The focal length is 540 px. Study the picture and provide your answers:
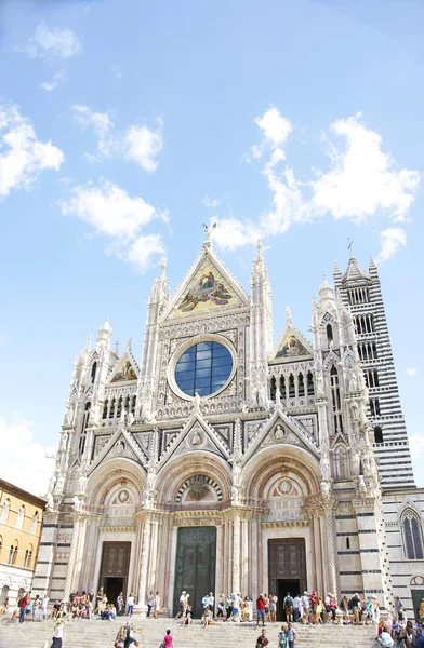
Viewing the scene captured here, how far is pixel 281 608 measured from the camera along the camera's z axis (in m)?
23.7

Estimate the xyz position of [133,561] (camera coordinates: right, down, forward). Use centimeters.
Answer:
(-373, 1130, 2588)

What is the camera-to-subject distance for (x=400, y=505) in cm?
3228

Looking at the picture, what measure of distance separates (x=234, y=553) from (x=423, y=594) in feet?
42.4

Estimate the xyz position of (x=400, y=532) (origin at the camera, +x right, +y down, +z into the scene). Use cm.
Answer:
(1096, 1215, 3156)

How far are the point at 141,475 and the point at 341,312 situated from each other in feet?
43.6

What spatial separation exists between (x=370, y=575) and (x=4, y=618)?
15.4 metres

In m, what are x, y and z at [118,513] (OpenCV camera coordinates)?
(-4.76, 9.66, 27.67)

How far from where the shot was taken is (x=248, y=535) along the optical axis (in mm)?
24234

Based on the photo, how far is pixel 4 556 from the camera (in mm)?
29953

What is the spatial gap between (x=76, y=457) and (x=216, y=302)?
1170 cm

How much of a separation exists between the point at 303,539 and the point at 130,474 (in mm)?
9267

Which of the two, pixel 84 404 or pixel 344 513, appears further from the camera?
pixel 84 404

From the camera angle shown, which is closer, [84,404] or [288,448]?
[288,448]

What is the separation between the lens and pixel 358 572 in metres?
21.9

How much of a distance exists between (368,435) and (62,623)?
49.2 feet

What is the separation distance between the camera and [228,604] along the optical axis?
21.9 meters

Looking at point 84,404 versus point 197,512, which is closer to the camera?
point 197,512

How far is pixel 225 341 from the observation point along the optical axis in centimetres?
3016

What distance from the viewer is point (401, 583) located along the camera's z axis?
30.2 m

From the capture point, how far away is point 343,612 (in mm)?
20609
